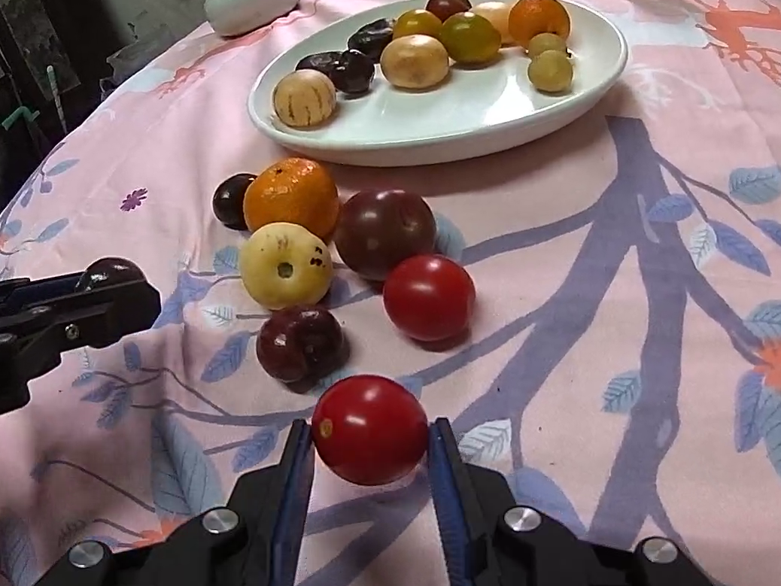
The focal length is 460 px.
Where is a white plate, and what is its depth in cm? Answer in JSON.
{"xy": [485, 111], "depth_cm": 25.1}
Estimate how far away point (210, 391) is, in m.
0.18
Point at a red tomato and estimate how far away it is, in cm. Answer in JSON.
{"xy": [369, 423], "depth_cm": 11.2}
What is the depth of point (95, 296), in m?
0.14
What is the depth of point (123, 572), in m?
0.06
